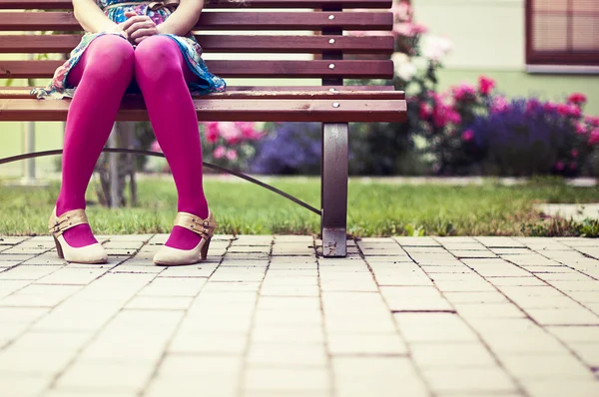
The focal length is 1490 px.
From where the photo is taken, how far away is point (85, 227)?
490 centimetres

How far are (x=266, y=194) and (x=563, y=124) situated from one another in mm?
4347

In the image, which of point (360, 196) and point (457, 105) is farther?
point (457, 105)

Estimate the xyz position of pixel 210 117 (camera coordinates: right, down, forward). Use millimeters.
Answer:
(-302, -275, 5029)

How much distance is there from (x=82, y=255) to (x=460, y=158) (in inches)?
383

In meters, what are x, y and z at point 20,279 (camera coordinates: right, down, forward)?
(-0.83, 0.24, 4.42)

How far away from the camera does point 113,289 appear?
13.6 feet

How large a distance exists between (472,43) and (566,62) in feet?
3.40

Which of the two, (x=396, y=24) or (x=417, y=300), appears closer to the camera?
(x=417, y=300)

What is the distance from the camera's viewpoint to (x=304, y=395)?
8.53ft

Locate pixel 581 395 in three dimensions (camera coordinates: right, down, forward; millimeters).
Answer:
(497, 348, 2623)

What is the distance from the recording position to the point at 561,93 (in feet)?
51.2

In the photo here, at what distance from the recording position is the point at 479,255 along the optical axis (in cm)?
540

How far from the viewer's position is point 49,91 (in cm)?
520

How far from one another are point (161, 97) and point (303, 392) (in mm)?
2277

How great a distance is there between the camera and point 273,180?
41.3 feet

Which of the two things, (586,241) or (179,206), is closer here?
(179,206)

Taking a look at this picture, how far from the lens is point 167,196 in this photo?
9735 mm

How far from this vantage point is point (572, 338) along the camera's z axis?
3.30 m

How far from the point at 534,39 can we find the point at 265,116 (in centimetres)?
1125

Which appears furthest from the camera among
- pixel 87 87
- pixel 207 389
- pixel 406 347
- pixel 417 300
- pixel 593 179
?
pixel 593 179

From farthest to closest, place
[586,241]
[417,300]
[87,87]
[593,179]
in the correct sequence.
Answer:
[593,179]
[586,241]
[87,87]
[417,300]

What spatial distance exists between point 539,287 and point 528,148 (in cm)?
921
